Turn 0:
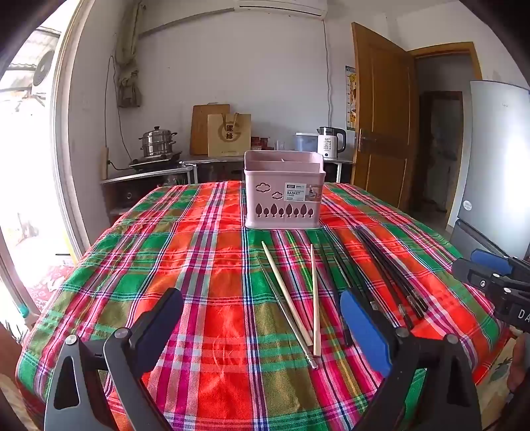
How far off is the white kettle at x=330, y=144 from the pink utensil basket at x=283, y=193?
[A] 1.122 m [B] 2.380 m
[A] 1.122 m
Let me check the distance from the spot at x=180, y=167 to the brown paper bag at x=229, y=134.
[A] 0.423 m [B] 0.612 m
[A] 0.423 m
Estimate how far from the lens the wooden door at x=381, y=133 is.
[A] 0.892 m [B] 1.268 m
[B] 1.268 m
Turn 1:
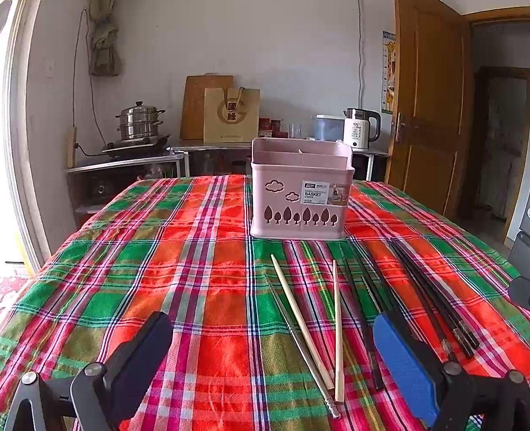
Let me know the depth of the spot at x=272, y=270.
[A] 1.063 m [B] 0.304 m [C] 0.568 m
[B] 0.304 m
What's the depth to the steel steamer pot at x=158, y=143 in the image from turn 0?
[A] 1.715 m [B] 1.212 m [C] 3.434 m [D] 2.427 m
[B] 1.212 m
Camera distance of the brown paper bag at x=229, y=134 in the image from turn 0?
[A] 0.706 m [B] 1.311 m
[B] 1.311 m
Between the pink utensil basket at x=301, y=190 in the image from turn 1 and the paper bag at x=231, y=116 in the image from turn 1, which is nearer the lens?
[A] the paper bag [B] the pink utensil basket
[B] the pink utensil basket
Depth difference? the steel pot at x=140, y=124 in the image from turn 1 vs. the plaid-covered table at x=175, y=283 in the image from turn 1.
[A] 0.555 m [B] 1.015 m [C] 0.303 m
[B] 1.015 m
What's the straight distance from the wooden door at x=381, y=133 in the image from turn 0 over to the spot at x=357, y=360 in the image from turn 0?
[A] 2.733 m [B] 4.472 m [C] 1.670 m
[C] 1.670 m
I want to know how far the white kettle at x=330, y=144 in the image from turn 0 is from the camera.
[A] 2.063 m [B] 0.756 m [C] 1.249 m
[C] 1.249 m
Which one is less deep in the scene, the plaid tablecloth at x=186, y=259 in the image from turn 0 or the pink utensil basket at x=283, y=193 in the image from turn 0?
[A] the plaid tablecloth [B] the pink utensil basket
[A] the plaid tablecloth
